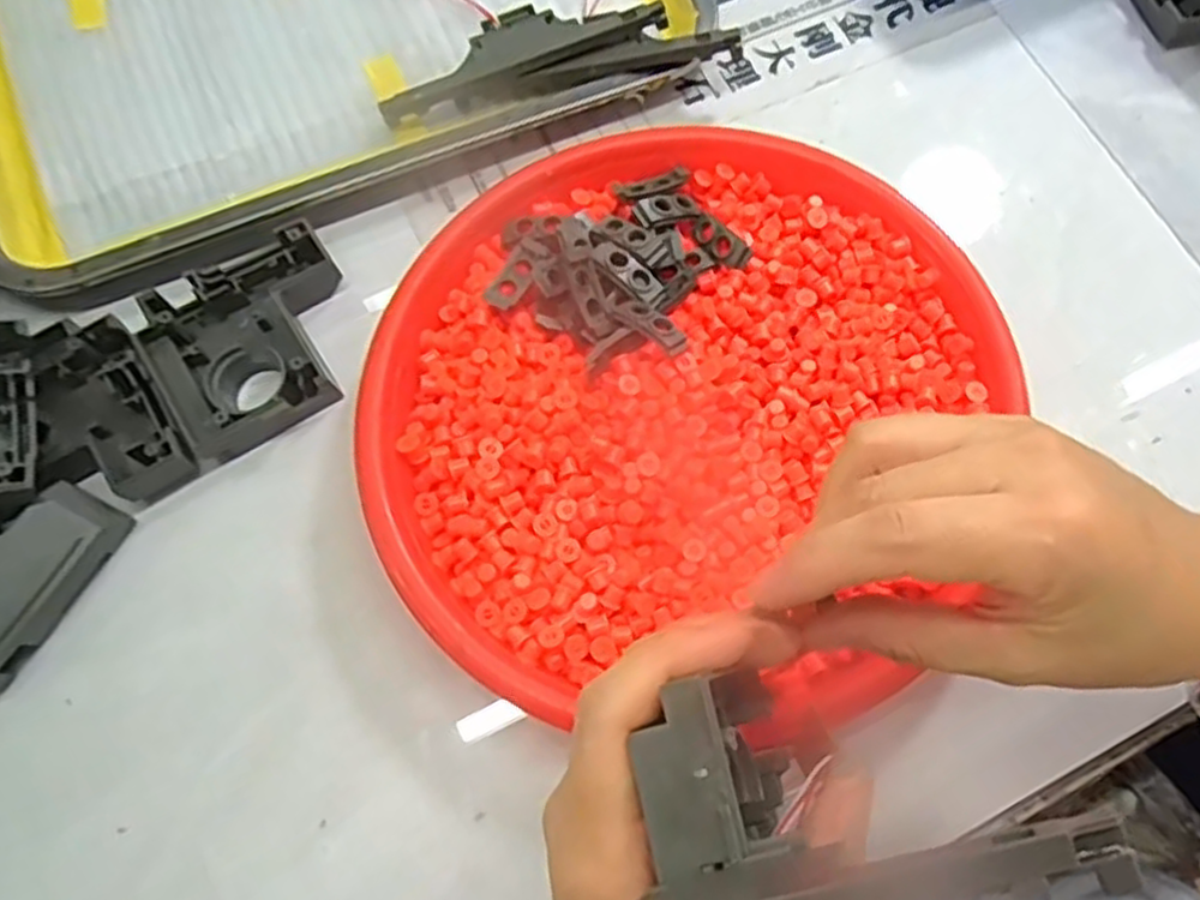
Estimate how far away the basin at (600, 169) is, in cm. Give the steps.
Edge pixels: (356, 407), (1029, 407)
Real size ~ 27.5 cm
Size in pixels = 1029 - 356 = 673 px
Focal length ~ 840 px
Depth = focal length * real size / size in pixels = 840 * 27.5 / 673 = 34.3 cm
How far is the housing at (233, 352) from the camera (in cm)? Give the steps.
Edge pixels: (152, 370), (341, 279)
Real size ~ 8.7 cm
Size in pixels = sqrt((341 - 152)**2 + (370 - 279)**2) = 210 px
Depth = focal length * real size / size in pixels = 840 * 8.7 / 210 = 34.8 cm
